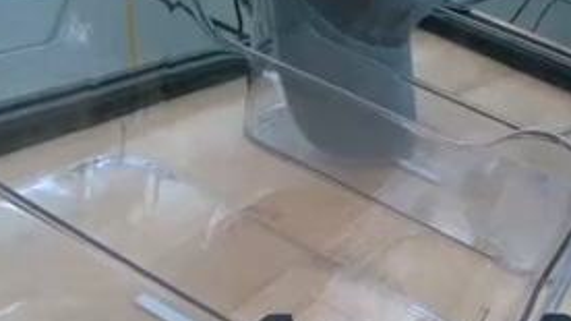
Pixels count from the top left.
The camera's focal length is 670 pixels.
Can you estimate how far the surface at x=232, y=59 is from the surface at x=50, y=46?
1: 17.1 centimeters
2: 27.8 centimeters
1: 17.1 centimeters

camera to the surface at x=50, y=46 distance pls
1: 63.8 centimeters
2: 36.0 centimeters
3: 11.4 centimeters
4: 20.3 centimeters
2: 36.0 centimeters

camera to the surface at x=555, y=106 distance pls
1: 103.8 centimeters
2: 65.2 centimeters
2: 65.2 centimeters

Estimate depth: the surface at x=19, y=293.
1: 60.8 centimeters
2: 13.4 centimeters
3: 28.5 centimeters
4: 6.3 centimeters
3: 28.5 centimeters

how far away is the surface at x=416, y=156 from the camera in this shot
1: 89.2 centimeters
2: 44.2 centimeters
2: 44.2 centimeters

